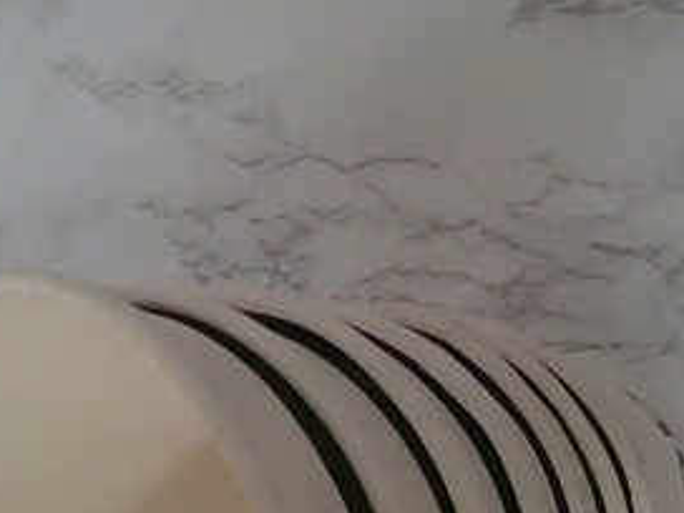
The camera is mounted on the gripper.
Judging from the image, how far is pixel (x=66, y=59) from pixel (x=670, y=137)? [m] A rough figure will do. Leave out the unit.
0.24
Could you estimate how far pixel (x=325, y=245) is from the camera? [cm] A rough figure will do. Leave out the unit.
34
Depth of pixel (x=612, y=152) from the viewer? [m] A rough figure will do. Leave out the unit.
0.29
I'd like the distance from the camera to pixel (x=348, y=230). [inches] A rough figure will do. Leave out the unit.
13
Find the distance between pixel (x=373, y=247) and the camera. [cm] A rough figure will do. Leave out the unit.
33
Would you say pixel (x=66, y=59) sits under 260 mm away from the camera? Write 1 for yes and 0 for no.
0
